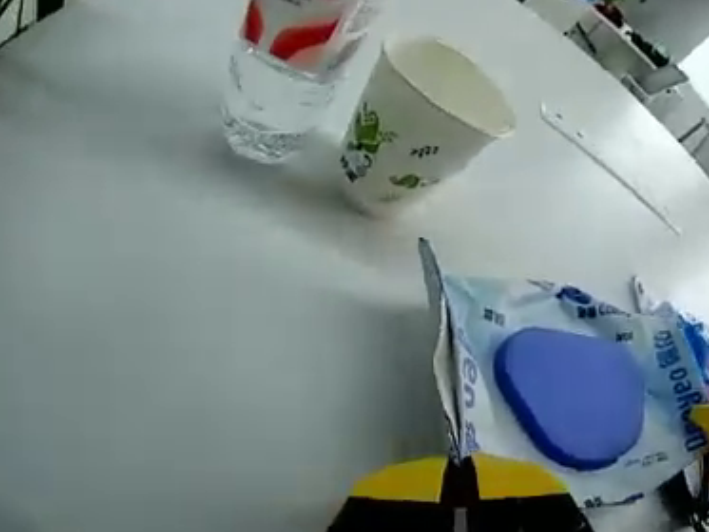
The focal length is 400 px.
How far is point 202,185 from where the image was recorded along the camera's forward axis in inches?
7.40

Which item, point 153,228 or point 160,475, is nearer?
point 160,475

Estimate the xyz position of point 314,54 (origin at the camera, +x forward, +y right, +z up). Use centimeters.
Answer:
(14.8, -2.1, 8.5)

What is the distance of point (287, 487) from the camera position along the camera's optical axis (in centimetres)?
13.4

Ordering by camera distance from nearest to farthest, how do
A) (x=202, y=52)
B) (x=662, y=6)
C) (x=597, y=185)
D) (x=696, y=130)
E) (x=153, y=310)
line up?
(x=153, y=310)
(x=202, y=52)
(x=597, y=185)
(x=696, y=130)
(x=662, y=6)

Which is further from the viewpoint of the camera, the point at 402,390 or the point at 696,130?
the point at 696,130

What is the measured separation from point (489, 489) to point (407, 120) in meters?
0.139

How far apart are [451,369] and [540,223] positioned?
0.201 m

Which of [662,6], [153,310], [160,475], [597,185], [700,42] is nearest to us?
[160,475]

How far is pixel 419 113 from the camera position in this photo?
0.506 ft

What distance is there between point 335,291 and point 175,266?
0.245ft

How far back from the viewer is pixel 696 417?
158 mm

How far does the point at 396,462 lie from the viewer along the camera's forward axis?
0.154m

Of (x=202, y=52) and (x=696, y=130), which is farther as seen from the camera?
(x=696, y=130)

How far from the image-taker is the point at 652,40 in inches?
133.43

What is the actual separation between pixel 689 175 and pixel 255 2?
982mm

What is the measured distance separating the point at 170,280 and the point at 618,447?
0.227 metres

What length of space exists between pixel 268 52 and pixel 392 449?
0.567ft

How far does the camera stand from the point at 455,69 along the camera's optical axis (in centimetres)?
18.7

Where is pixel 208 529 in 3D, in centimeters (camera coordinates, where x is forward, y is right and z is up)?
(11.6, -6.0, -9.1)

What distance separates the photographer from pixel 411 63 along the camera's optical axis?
18.4 centimetres

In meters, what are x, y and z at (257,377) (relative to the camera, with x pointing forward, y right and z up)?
(0.154, -0.040, -0.043)

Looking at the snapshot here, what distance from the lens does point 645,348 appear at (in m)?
0.199
